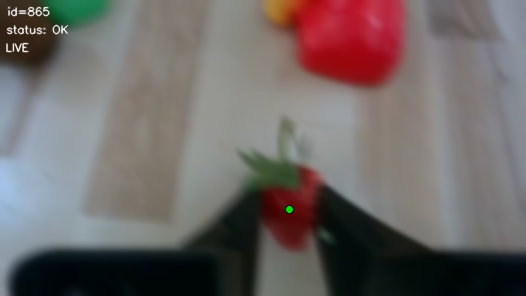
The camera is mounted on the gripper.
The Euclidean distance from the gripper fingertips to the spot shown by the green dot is 11 millimetres.
